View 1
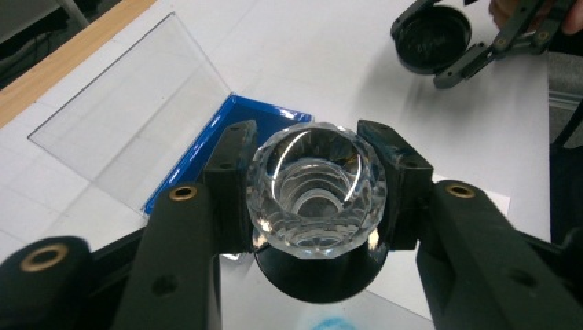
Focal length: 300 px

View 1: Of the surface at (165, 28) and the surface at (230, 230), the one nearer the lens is the surface at (230, 230).
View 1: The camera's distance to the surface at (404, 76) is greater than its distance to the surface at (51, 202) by five centimetres.
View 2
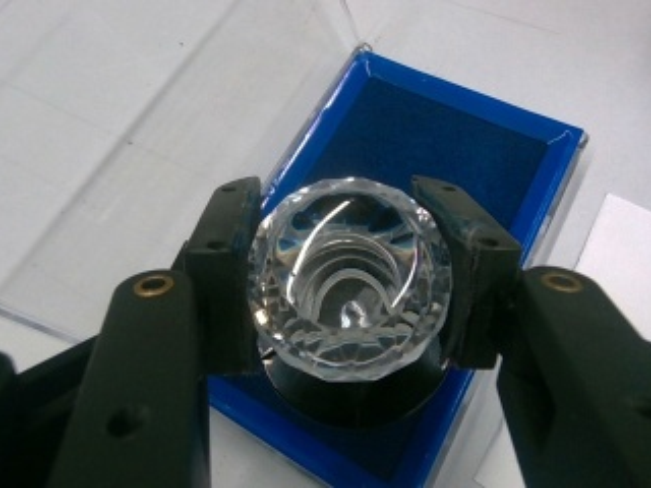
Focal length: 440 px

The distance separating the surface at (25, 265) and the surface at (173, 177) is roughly six centimetres.
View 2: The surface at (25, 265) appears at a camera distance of sixteen centimetres.
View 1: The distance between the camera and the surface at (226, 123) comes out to twenty-seven centimetres.
